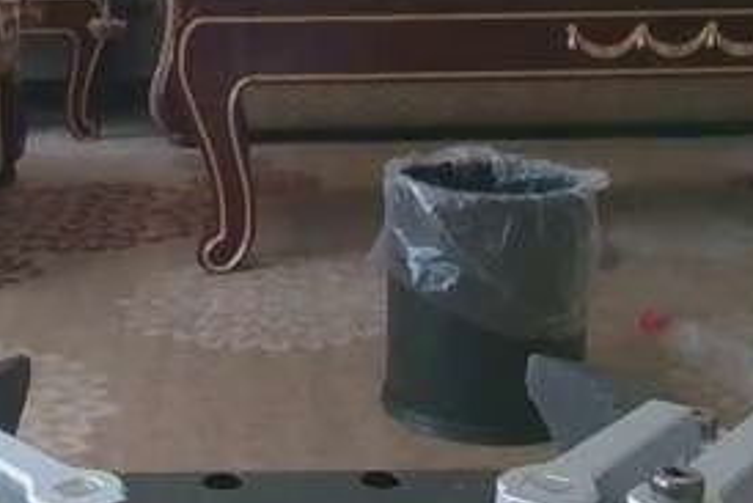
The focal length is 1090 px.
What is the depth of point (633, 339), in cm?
139.3
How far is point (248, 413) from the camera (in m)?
1.193
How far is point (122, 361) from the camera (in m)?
1.362
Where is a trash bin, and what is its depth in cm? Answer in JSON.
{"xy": [487, 232], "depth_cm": 107.4}
